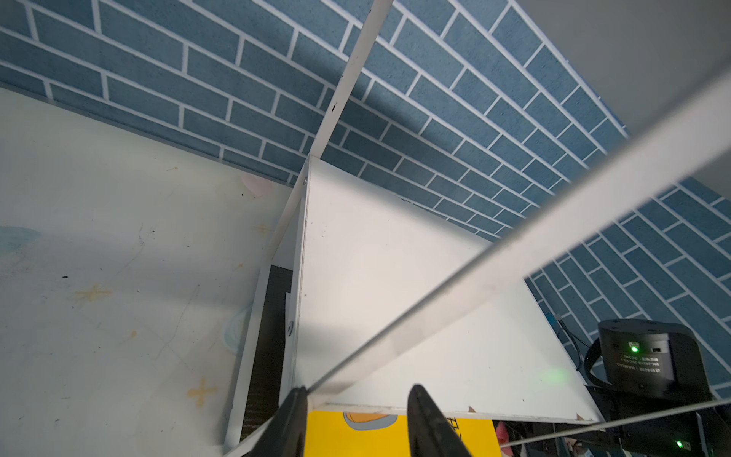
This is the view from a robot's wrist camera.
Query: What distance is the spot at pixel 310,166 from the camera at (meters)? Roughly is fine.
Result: ~0.22 m
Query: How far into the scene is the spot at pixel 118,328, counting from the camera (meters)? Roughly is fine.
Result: ~0.24 m
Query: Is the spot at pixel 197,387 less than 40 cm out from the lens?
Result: yep
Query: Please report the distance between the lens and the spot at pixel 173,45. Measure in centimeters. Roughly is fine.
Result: ~33 cm
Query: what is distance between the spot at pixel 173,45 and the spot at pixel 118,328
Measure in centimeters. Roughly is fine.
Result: ~32 cm
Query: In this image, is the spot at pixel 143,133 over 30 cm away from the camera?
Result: yep
